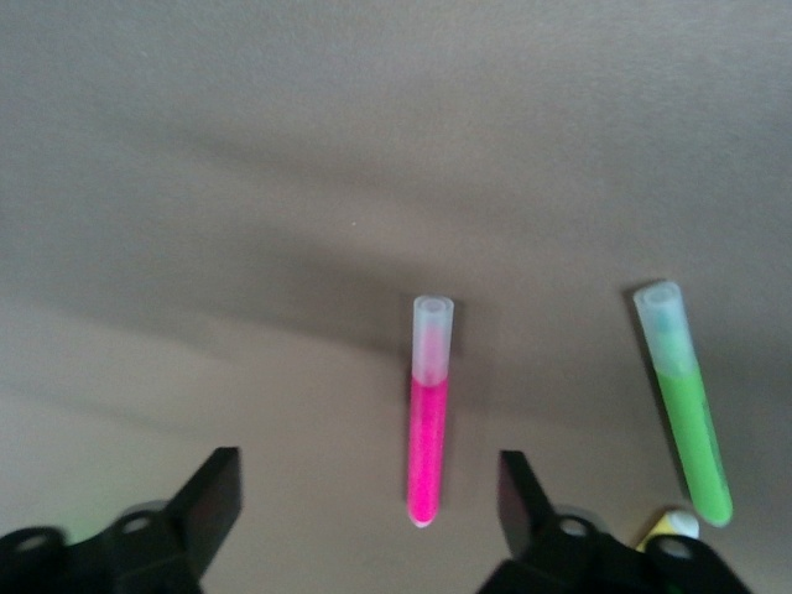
If a vertical line is drawn on the image halfway between the green marker at [658, 302] and the pink marker at [433, 312], is the pink marker at [433, 312] to its right or left?
left

Suppose a hand passes sideways just in front of the lens, blocking the pink marker at [433, 312] earlier than the green marker at [658, 302]. From which side, right or left, did it enter?
left

